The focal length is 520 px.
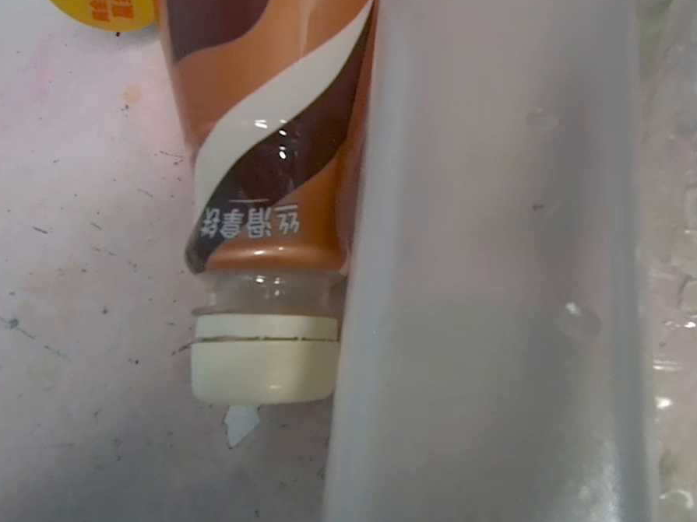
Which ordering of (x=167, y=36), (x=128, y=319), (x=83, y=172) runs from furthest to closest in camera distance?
(x=83, y=172)
(x=128, y=319)
(x=167, y=36)

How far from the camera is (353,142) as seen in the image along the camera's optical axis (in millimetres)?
126

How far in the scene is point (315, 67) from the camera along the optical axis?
0.12 m

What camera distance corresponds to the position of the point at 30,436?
170 millimetres

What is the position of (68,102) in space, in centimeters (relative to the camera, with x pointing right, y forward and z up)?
(-8.7, 20.3, 4.9)

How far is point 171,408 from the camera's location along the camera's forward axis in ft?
0.53

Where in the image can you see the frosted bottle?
[500, 163]

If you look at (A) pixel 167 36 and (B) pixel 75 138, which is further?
(B) pixel 75 138

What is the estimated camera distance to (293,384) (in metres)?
0.12

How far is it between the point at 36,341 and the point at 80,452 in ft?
0.11

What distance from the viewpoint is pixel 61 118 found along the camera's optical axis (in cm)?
20.2

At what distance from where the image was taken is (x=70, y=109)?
7.96 inches

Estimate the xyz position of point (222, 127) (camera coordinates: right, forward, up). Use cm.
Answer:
(-2.5, 12.6, 2.7)

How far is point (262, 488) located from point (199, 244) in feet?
0.20

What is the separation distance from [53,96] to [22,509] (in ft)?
0.39

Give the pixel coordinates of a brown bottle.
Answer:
[266, 40]

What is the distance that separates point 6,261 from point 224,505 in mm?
100

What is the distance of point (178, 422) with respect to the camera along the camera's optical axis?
0.16m
